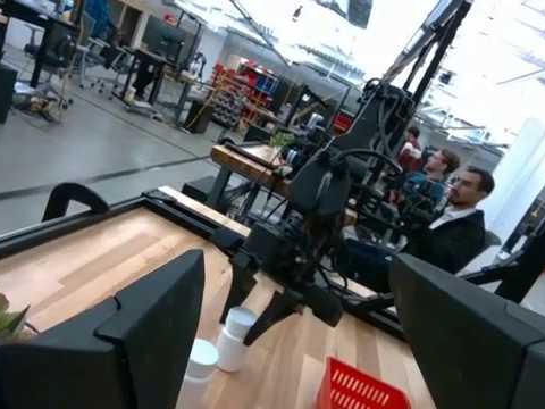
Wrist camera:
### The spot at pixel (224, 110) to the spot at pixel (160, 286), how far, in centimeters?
Around 489.3 centimeters, point to point.

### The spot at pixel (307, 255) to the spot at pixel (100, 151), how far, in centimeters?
Around 366.0 centimeters, point to point.

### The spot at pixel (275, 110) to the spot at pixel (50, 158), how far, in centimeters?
Around 255.2 centimeters, point to point.

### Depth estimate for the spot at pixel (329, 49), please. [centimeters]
474.5 centimeters or so.

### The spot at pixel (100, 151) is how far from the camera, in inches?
Close to 141.7 inches.

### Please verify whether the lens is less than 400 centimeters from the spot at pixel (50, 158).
Yes.

